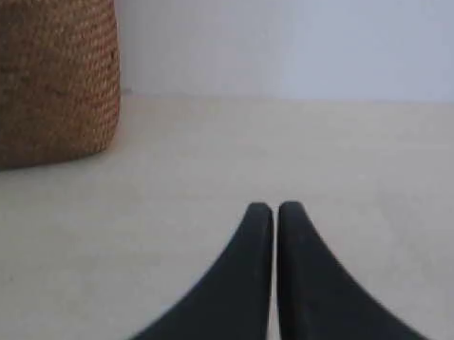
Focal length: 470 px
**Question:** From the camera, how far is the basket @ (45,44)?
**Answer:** approx. 454 mm

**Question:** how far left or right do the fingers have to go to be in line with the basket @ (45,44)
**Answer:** left by 222 mm

